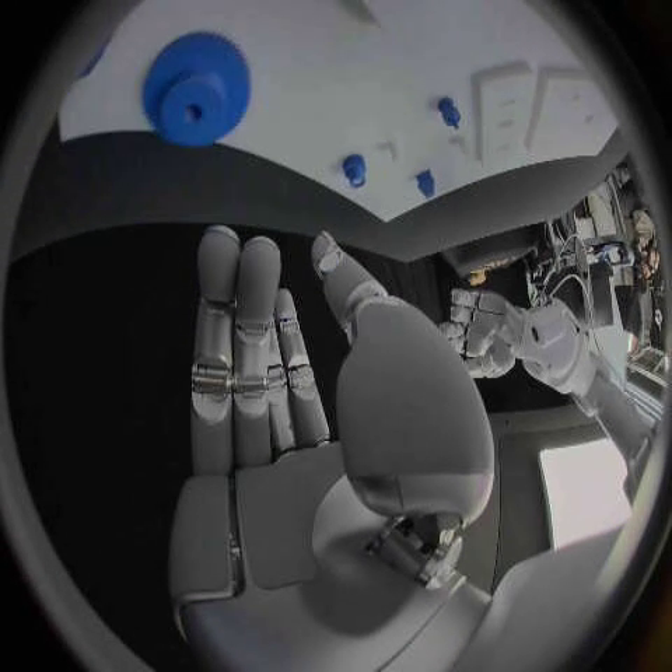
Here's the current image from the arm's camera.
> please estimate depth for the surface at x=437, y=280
259.7 cm.
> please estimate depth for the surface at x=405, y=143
13.3 cm.
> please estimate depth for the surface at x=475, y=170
16.1 cm.
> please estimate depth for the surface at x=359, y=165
14.6 cm.
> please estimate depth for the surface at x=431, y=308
209.9 cm.
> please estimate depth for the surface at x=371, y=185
19.5 cm.
